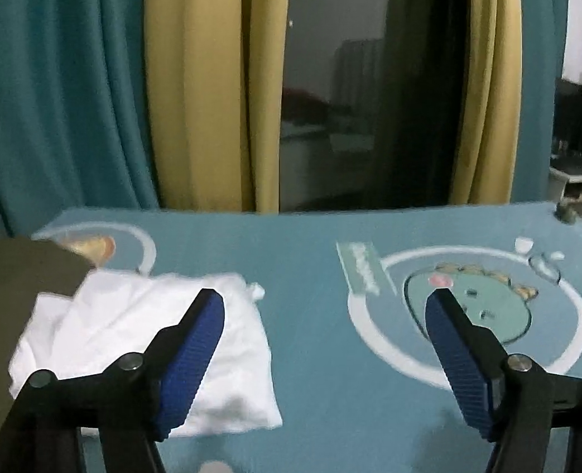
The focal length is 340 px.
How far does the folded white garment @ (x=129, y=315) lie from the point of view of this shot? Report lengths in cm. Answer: 28.2 centimeters
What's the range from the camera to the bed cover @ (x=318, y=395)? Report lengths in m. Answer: 0.300 meters
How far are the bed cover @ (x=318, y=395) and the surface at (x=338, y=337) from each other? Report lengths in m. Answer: 0.085 meters
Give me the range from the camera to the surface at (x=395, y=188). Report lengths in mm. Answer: 1315 millimeters
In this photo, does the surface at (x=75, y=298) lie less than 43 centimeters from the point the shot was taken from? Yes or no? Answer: yes
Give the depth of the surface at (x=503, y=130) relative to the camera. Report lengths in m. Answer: 0.863 meters
